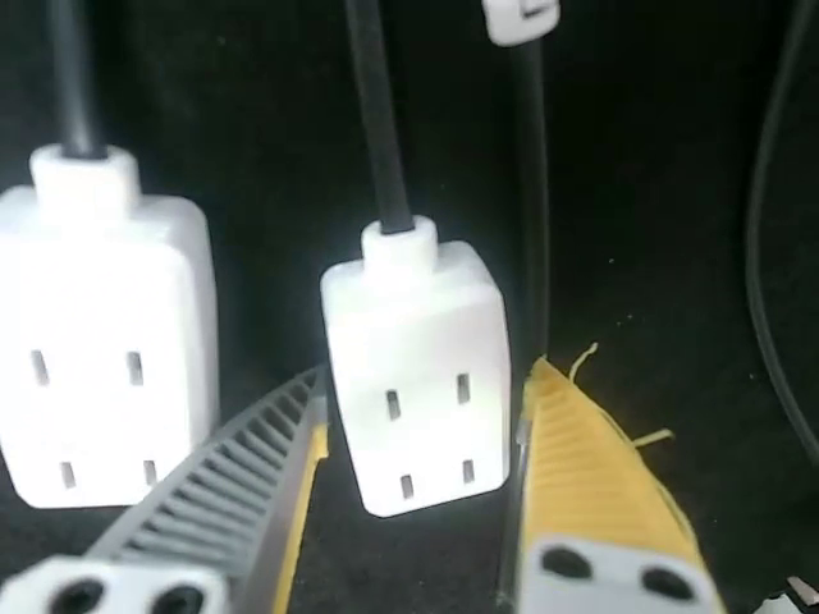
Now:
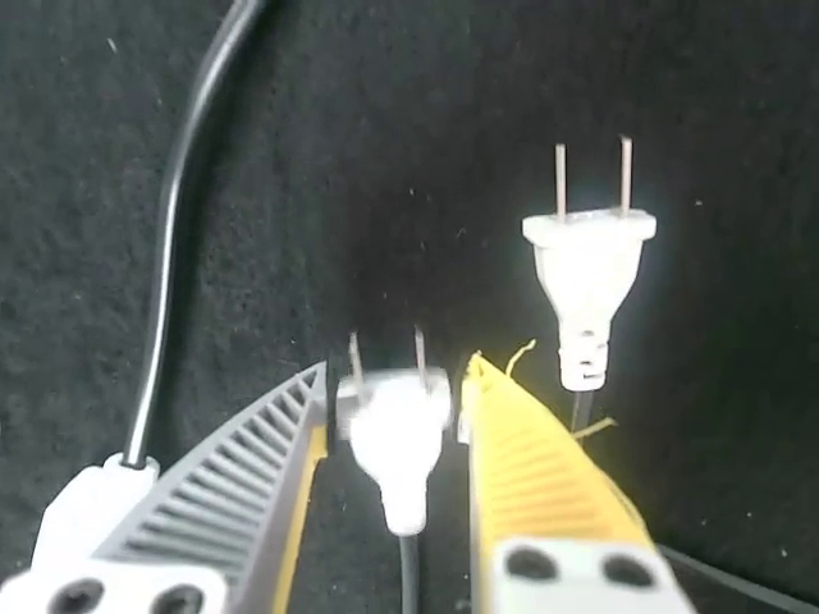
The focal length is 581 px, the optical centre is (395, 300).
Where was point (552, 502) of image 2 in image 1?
moved
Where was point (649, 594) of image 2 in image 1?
on the gripper
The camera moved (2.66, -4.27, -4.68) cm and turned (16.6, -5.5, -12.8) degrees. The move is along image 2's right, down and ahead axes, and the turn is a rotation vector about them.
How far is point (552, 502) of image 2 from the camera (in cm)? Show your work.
Match in image 1: it moved, so can't triangulate
Depth by eye ≈ 8.9 cm
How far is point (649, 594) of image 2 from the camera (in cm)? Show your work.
Match in image 1: it moves with the camera, so can't triangulate
Depth by eye ≈ 7.2 cm
